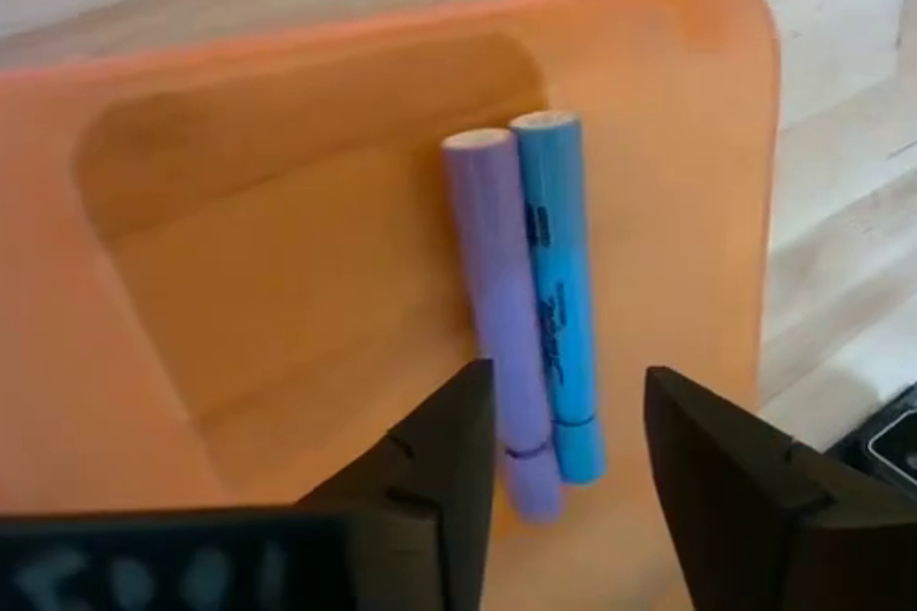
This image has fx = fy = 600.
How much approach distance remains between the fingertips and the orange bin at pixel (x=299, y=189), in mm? 37
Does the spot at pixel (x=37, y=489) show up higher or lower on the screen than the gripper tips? lower
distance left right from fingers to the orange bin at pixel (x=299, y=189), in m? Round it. 0.06 to the left
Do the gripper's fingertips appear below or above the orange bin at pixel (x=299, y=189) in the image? below
